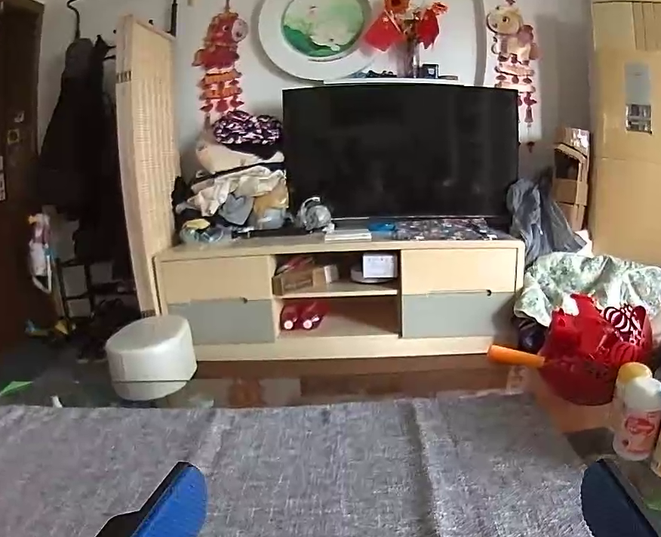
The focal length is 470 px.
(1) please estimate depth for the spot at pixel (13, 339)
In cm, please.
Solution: 223.7
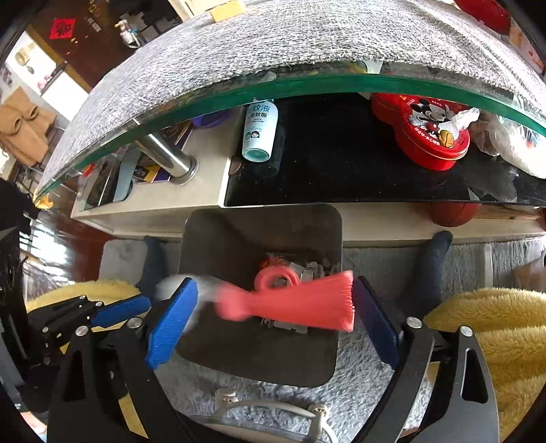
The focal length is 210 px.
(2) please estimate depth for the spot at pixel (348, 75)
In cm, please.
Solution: 7.0
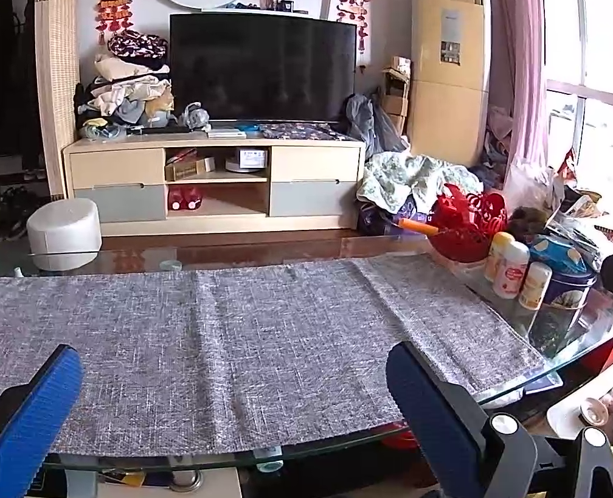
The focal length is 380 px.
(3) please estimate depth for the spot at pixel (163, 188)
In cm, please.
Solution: 164.9
